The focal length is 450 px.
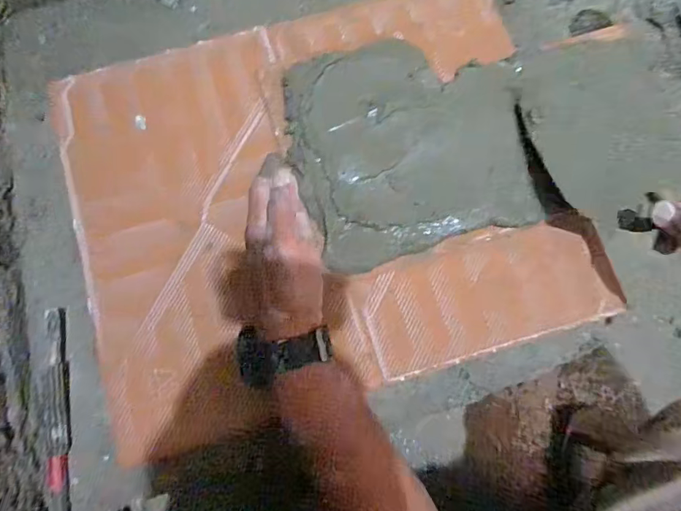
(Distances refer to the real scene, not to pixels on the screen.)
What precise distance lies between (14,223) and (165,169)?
190 millimetres

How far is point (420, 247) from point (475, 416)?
35.4 centimetres

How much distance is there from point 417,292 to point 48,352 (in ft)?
1.215

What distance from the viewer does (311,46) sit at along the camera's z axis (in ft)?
1.553

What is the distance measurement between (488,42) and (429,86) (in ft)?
0.270

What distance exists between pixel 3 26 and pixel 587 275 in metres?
0.702

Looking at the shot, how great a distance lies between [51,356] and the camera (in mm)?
430

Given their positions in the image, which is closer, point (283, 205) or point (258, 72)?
point (283, 205)

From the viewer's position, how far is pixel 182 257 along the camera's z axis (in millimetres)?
431

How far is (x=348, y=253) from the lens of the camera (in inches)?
16.89

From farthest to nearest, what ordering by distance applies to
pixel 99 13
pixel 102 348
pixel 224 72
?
pixel 99 13 → pixel 224 72 → pixel 102 348

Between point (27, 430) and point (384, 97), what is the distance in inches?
18.69

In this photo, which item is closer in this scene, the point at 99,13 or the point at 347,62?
the point at 347,62

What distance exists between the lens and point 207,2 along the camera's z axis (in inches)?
21.32

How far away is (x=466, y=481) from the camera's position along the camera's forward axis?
641 millimetres

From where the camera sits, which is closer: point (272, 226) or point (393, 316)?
point (272, 226)

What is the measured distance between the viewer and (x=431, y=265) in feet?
1.440

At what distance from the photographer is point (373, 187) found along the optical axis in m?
0.433

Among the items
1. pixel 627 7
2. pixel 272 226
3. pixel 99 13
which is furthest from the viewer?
pixel 627 7

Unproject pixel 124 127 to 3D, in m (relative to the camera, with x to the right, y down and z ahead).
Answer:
(-0.225, -0.133, 0.438)

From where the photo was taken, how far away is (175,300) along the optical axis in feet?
1.392

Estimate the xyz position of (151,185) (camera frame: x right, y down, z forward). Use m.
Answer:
(-0.192, -0.072, 0.433)

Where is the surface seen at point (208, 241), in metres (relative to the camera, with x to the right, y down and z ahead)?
(-0.134, -0.015, 0.437)
